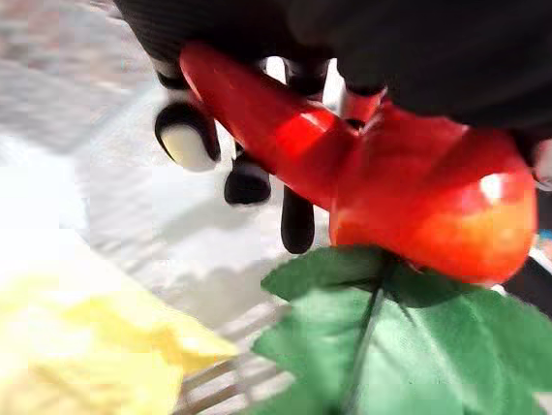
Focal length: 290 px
Q1. I want to know how far the surface at <408, 296> is from the camera.
A1. 8.3 centimeters

Q2. Tell me how far into the scene the surface at <431, 280> sits, measured from the camera.
A2. 8.3 centimeters

Q3. Any idea how far the leaves seen at <383, 349> is from the carrot seen at <354, 165>?
A3. 5.1 centimeters

Q4. Does the camera see the surface at <276, 101> at a greater distance than the leaves seen at <383, 349>?
A4. yes

Q5. Distance from the surface at <408, 296> to the surface at <431, 280>?
A5. 0.8 centimeters

